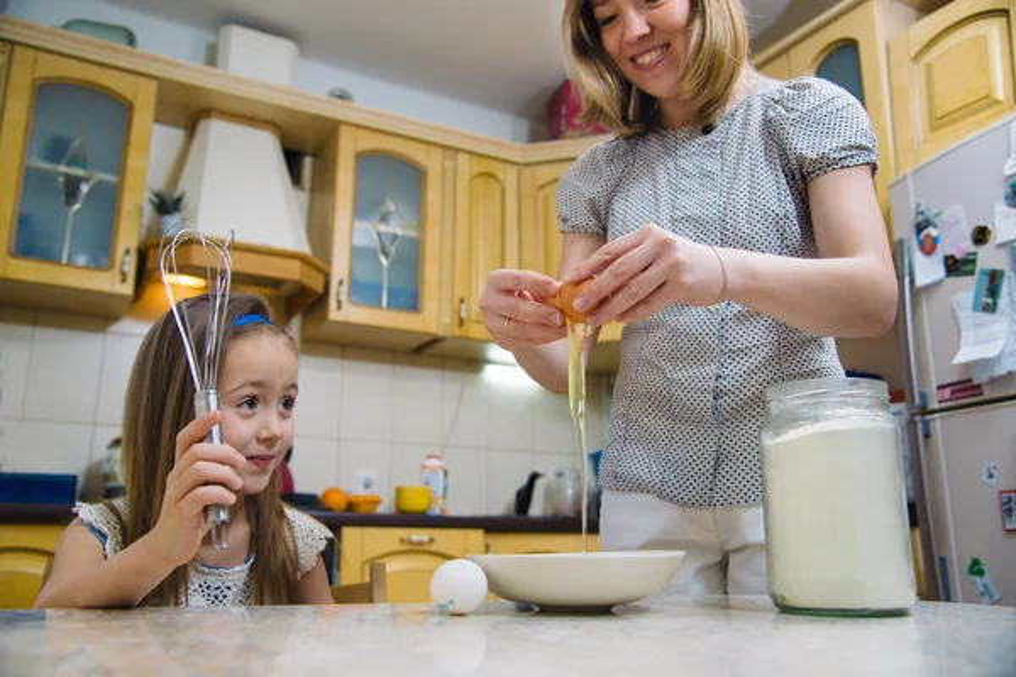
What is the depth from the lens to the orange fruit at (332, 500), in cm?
263.7
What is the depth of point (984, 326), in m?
1.90
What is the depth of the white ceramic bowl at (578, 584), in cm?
59.9
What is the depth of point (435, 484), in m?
2.78
